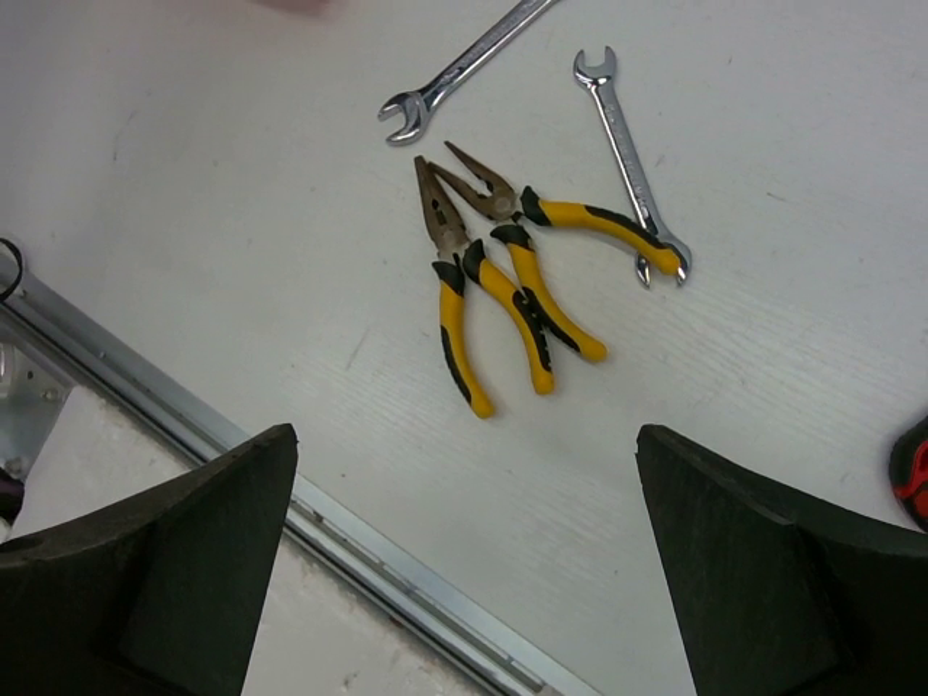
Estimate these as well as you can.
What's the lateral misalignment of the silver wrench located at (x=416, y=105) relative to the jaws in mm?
30 to the left
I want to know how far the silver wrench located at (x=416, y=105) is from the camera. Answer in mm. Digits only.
356
